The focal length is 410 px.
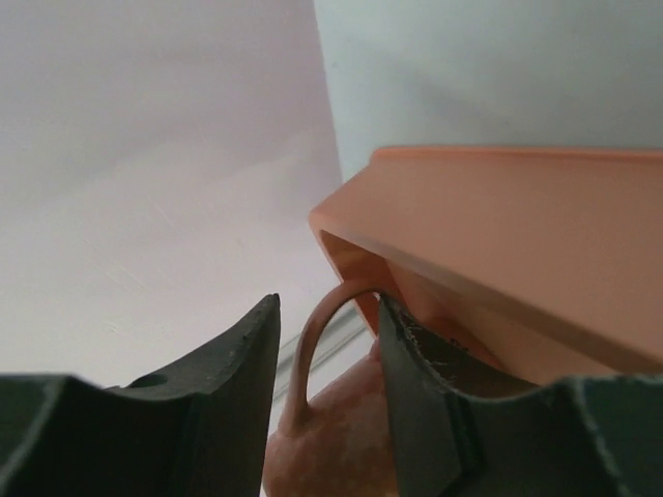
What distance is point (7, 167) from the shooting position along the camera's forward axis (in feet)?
0.397

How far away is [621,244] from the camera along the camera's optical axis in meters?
0.062

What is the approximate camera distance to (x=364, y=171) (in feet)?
0.476

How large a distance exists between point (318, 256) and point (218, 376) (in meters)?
0.213

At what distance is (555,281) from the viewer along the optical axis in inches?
2.53

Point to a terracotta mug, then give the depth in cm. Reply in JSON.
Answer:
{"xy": [343, 441], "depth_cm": 12.4}

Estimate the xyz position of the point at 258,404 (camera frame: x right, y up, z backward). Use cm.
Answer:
(-1.9, -3.8, -10.1)

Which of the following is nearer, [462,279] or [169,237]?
[462,279]

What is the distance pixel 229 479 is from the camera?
0.077 m

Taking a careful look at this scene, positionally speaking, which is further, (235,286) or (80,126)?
(235,286)

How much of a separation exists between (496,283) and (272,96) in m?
0.126

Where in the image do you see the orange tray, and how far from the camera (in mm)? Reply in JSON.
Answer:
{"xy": [518, 222], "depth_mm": 78}

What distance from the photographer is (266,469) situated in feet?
0.421

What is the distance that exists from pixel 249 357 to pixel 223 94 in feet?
0.338

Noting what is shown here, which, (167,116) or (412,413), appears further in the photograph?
(167,116)

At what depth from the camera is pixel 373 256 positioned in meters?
0.169

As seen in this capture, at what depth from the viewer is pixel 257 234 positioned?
0.224 m

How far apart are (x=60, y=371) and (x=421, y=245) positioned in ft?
0.672

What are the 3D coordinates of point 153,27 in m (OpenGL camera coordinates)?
(-0.054, 0.067, -0.119)
